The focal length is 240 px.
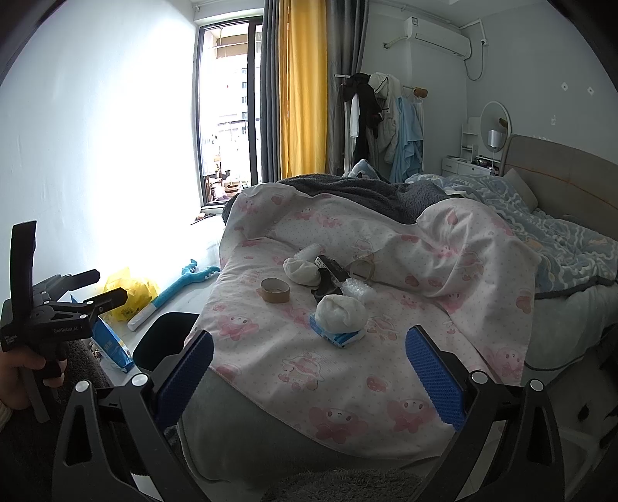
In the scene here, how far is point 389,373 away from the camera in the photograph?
0.26 metres

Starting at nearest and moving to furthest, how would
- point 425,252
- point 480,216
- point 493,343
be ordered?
point 493,343
point 480,216
point 425,252

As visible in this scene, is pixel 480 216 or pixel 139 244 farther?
pixel 139 244

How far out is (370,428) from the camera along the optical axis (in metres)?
0.22

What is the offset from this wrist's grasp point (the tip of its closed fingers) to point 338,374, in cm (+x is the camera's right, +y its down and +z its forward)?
(3.6, 10.1, 13.3)

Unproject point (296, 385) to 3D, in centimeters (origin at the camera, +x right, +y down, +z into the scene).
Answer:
(-1.3, 14.6, 25.1)

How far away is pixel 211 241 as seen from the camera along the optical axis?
1.74 meters

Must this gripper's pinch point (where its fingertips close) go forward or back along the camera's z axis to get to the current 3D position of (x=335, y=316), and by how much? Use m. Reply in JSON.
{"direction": "forward", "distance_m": 0.160}

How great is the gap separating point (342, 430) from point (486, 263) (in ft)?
0.94

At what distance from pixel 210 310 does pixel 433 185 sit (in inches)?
21.71

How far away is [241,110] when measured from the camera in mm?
2390

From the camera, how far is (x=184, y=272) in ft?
4.20

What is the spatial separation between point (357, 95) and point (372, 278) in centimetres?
179.1

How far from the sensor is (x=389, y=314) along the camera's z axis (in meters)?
0.37

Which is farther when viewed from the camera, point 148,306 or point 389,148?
point 389,148

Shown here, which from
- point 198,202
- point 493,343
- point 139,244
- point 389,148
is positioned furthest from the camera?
point 198,202

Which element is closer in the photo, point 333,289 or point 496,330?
point 496,330

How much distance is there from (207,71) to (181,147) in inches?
42.28

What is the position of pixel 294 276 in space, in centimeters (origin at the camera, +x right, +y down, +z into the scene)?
(-2.4, 2.9, 43.2)

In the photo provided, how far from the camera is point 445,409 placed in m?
0.07

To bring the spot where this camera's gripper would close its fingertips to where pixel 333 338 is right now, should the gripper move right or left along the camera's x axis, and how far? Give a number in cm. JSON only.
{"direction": "right", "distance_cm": 3.4}

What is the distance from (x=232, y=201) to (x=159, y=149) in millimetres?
1403

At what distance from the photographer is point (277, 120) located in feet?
5.99

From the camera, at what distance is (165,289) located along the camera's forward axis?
1.18 meters

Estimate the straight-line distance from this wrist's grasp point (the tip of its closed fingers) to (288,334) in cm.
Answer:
20.0

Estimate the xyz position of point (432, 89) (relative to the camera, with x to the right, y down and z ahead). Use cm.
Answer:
(131.3, -180.8, 176.7)

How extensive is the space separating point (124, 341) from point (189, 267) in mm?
623
